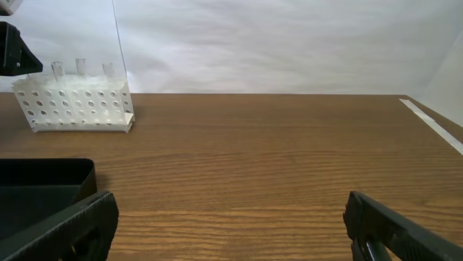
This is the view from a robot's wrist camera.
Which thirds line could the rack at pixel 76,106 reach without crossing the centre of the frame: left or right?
left

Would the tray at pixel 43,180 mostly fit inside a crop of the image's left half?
yes

